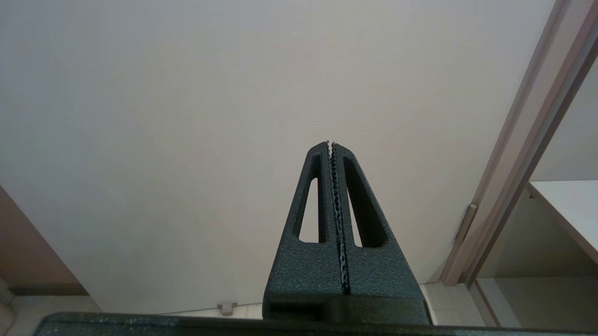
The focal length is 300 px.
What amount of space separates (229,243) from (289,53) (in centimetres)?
45.7

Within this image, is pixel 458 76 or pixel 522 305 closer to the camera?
pixel 458 76

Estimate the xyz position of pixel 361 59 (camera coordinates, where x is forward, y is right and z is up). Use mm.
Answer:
(460, 97, 173)

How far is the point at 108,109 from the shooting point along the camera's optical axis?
0.49m

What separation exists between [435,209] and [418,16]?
41.5 centimetres

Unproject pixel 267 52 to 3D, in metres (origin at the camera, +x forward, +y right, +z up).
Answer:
(0.448, -0.047, 0.179)

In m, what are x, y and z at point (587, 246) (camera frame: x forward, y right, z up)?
(0.492, 0.482, -0.125)

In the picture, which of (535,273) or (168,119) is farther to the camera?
(535,273)

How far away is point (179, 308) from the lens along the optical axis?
86.6cm

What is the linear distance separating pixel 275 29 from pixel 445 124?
1.114 feet

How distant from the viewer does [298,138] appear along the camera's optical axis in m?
0.54

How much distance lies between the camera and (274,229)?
68.4 cm

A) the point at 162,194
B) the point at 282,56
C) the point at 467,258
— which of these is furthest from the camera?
the point at 467,258

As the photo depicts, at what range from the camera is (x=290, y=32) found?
433 millimetres

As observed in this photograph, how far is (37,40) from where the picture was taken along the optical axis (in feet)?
1.39

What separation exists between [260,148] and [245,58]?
0.533 feet

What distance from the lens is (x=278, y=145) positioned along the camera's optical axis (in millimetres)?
548

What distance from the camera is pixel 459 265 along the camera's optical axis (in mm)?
785

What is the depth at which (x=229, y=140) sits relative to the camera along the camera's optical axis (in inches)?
21.18

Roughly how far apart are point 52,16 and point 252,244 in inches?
21.40

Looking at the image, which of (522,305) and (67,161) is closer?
(67,161)

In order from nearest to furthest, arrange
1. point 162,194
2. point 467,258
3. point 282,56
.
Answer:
point 282,56 → point 162,194 → point 467,258

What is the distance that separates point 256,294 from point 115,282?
1.217ft
